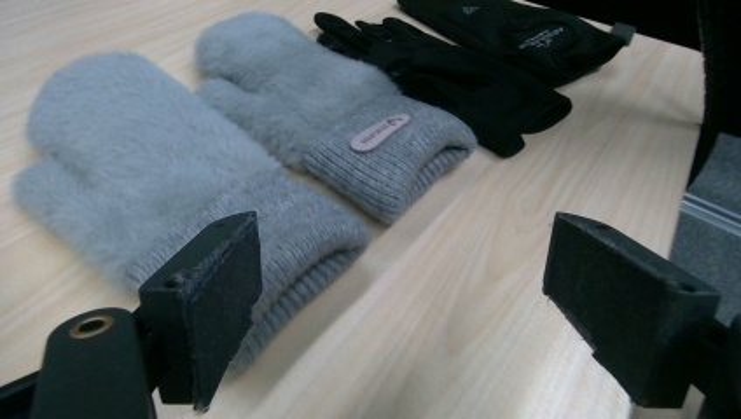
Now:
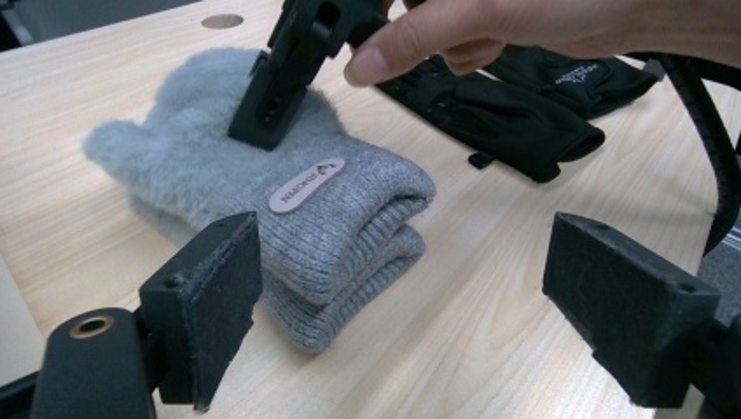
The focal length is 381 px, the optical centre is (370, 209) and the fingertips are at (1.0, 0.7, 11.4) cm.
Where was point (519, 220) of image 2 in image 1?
[481, 200]
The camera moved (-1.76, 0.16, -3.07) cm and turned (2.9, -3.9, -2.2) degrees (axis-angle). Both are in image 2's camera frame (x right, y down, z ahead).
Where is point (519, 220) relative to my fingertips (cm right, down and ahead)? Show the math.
Match in image 1: (481, 200)
Lens distortion: small
Without the rotation = (481, 200) rotated by (-2.9, 3.9, 2.2) degrees = (510, 224)
Parallax in x = 510 - 519 = -9 px, too small to triangulate
Depth by eye ≈ 24.0 cm
Right of the camera = (x - centre x) * depth / focal length = (519 - 370) * 24.0 / 381 = 9.4 cm
Down from the camera = (y - centre y) * depth / focal length = (220 - 209) * 24.0 / 381 = 0.7 cm
From the fingertips = (right, down, depth) - fingertips = (9.4, 0.7, 24.0) - (1.0, 0.7, 11.4) = (8.4, 0.0, 12.6) cm
Between the fingers? no
